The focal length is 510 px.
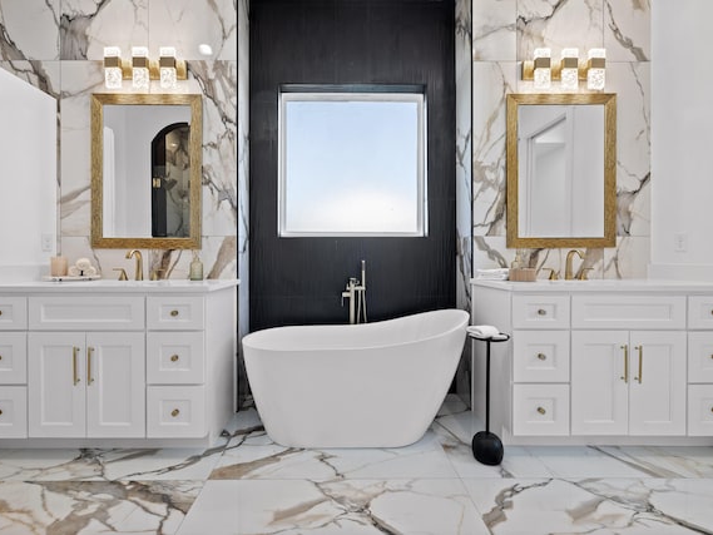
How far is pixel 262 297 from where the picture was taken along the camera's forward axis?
3525 millimetres

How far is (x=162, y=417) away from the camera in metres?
2.45

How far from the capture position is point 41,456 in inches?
96.0

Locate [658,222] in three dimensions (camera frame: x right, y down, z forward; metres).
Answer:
(1.87, -0.28, 3.20)

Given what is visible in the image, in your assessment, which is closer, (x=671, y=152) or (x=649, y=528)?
(x=649, y=528)

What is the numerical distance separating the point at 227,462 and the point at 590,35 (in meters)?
3.24

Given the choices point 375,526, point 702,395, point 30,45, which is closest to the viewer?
point 375,526

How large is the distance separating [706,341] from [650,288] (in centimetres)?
37

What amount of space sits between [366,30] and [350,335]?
209 cm

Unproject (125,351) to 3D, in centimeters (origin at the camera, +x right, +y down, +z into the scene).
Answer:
(-112, 41, 244)

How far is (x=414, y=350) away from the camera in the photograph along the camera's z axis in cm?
250

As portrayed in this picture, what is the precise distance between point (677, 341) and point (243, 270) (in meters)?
2.46

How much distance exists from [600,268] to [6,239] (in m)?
3.40

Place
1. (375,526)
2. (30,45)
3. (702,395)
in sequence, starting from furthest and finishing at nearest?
(30,45) → (702,395) → (375,526)

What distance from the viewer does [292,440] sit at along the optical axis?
2582 millimetres

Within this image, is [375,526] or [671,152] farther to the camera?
[671,152]

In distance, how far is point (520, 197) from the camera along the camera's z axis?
125 inches

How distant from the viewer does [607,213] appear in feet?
10.5

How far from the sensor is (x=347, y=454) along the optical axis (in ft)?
8.25

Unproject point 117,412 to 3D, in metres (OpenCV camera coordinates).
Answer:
(-1.16, 0.71, 2.44)

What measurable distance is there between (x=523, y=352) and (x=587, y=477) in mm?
599

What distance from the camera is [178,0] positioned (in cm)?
309
